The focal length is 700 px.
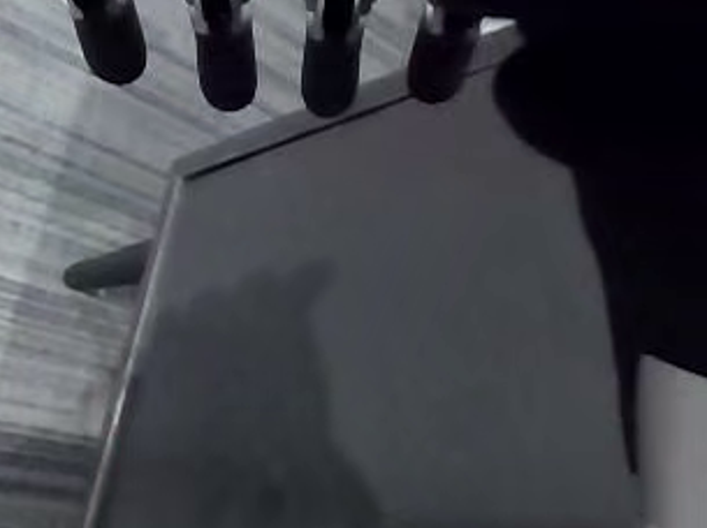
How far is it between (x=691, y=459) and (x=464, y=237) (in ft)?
0.640

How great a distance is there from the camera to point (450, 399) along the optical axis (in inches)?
9.90

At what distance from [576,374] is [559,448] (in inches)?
0.88

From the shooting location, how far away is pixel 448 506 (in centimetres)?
24.2

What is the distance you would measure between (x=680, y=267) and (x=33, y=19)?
67.6cm

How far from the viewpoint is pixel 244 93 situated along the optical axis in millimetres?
185

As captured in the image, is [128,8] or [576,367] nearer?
[128,8]

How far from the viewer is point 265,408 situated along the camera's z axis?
334mm

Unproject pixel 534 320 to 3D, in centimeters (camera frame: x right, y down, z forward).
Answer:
(5.9, 1.8, 23.2)

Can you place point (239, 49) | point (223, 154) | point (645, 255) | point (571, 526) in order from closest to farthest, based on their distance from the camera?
1. point (645, 255)
2. point (239, 49)
3. point (571, 526)
4. point (223, 154)

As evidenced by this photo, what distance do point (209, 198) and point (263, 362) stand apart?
12.7cm

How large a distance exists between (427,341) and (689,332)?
0.204 metres

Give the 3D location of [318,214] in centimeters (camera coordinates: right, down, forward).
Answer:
(-1.7, -2.5, 33.8)

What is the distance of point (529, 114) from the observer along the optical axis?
0.204 ft

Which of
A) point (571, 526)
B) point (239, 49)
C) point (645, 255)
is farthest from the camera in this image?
point (571, 526)

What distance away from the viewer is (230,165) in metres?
0.415

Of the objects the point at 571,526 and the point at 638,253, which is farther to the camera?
the point at 571,526

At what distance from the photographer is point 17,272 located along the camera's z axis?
0.598 metres

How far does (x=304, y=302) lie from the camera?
0.330m

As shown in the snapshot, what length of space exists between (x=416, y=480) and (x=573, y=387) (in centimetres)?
7.1

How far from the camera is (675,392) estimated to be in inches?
2.70

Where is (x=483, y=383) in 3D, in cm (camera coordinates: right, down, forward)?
(4.4, 4.0, 24.2)
